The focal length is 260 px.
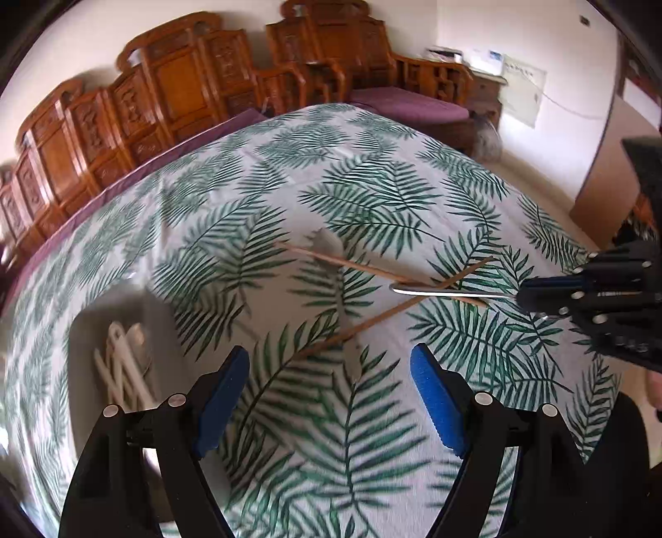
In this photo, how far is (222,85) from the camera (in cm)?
82.1

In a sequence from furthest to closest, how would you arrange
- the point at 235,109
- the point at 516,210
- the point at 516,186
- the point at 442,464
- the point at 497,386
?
the point at 516,186
the point at 235,109
the point at 516,210
the point at 497,386
the point at 442,464

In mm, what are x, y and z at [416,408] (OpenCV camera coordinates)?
(62, 91, 160)

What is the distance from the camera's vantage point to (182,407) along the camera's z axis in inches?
2.67

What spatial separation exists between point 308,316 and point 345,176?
0.21m

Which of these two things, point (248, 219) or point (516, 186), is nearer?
point (248, 219)

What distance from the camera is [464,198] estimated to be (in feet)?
0.95

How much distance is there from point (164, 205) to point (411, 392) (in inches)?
17.00

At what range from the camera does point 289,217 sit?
28.9 cm

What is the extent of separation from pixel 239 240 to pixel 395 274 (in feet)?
0.57

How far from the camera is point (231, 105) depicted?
902 millimetres

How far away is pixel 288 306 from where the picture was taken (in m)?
0.22

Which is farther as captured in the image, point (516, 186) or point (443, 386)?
point (516, 186)

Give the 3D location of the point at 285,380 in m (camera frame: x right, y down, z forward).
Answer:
(-0.034, 0.075, 0.181)

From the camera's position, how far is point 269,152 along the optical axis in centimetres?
40.5

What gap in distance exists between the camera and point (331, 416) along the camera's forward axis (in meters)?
0.16

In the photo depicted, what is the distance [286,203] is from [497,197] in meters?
0.30
